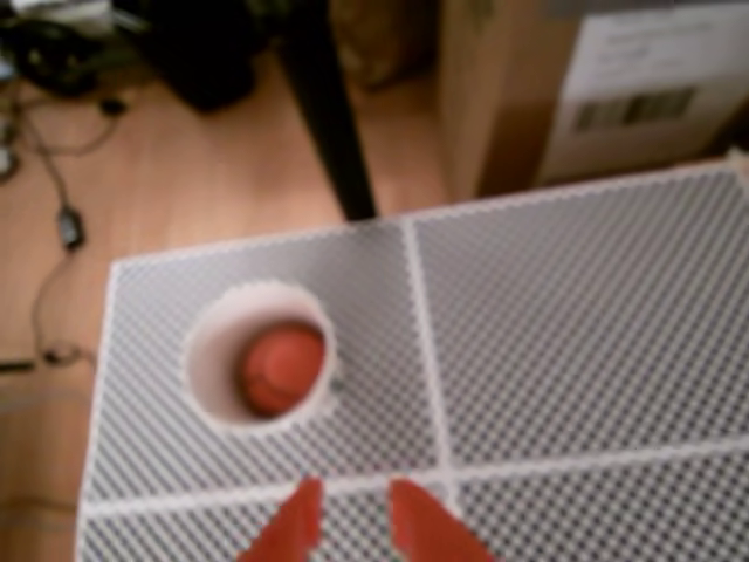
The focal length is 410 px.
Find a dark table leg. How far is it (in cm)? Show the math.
Pixel: (332, 130)
Edges: (303, 118), (350, 107)
Size in pixels = √((350 − 303)² + (118 − 107)²) = 48 px
Real size ≈ 3.1 cm
Distance from the camera = focal length × real size / size in pixels = 410 × 3.1 / 48 = 26.5 cm
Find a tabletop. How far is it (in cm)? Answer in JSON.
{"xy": [562, 340], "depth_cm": 31.3}
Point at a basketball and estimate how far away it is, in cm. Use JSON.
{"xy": [281, 369], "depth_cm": 26.2}
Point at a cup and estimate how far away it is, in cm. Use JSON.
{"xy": [211, 350], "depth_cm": 26.1}
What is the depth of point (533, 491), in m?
0.285
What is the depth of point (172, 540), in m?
0.299
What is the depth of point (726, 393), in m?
0.289
